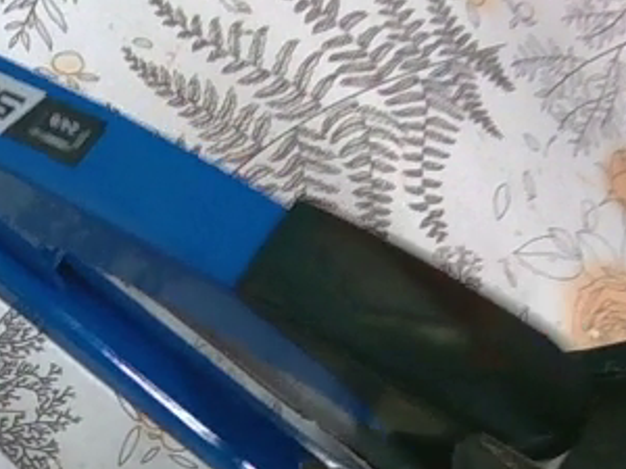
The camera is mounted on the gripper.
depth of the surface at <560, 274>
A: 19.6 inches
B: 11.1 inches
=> B
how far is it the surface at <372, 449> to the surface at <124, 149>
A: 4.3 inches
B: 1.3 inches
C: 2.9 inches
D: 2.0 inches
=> C
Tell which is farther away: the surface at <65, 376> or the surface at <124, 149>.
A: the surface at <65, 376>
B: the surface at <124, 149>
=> A
